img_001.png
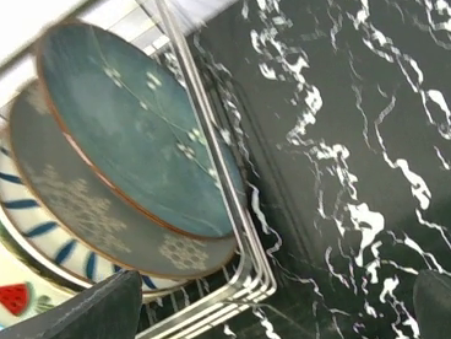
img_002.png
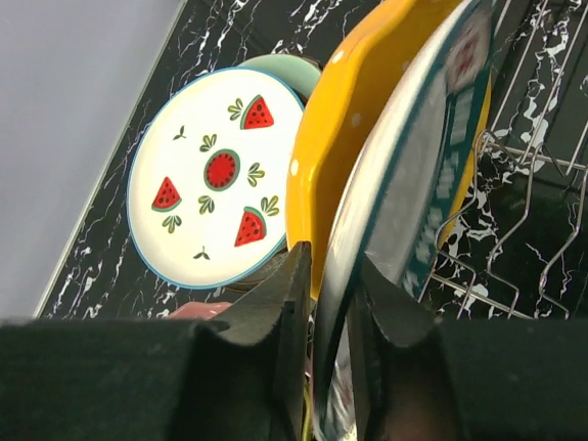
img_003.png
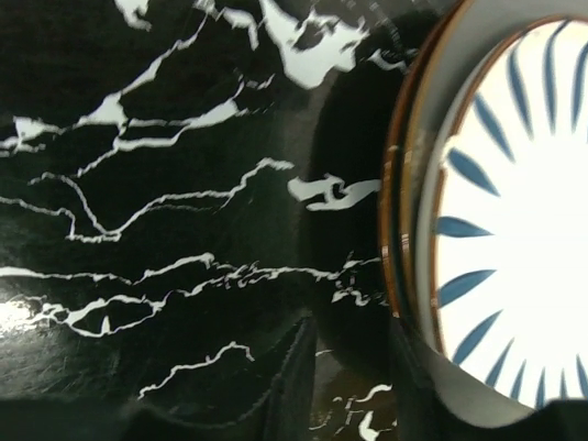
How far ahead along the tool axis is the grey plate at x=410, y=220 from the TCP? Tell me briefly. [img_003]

The grey plate at x=410, y=220 is 27 mm ahead.

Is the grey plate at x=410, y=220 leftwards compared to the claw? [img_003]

no

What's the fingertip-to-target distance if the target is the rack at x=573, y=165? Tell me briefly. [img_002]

My estimate: 206 mm.

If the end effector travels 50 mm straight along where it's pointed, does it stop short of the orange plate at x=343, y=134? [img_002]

no

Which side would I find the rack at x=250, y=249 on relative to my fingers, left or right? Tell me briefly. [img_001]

Left, as far as I can tell.

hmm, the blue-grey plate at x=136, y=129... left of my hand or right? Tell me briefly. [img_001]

Should be left.

